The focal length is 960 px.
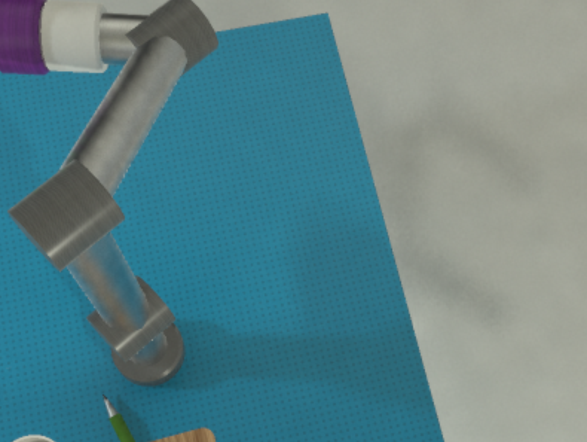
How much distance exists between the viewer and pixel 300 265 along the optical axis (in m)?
1.322

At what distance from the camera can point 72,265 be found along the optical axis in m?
0.933

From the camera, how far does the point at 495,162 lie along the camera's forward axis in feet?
7.276

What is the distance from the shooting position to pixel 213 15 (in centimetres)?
236.9

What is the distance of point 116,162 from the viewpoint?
36.25 inches

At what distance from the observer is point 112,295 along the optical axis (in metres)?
1.002

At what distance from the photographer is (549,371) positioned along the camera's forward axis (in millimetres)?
2025

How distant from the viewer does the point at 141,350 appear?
116.4 cm

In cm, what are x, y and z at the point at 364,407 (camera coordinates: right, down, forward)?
(9.3, 24.3, 124.5)

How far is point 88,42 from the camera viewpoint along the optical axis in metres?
1.031
